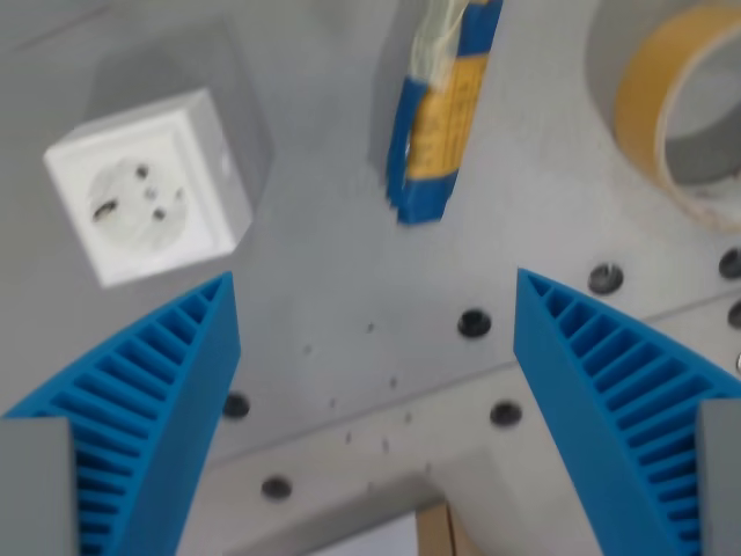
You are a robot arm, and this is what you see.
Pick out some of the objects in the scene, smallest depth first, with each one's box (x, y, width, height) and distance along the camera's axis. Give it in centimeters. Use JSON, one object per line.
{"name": "yellow tape roll", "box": [615, 6, 126, 225], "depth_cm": 29.5}
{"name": "blue and yellow package", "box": [387, 0, 115, 225], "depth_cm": 29.6}
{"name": "white power socket", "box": [45, 89, 207, 198], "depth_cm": 30.6}

